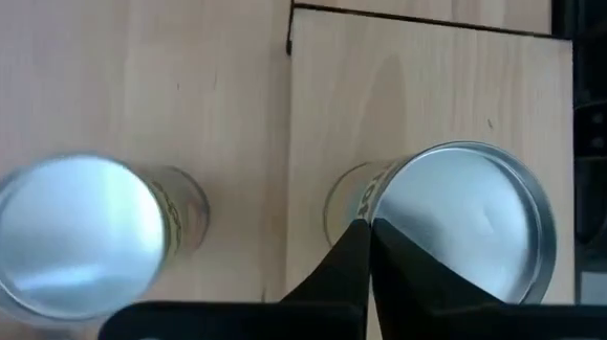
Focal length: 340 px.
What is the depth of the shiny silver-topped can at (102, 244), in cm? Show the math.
Actual span: about 6.2 cm
Opposite edges: (102, 157), (102, 315)
Span in pixels = 315 - 157 = 158 px
Depth = focal length * actual span / span in pixels = 340 * 6.2 / 158 = 13.3 cm
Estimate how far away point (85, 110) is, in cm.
21.3
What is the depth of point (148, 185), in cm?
13.3
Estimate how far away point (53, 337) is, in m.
0.21
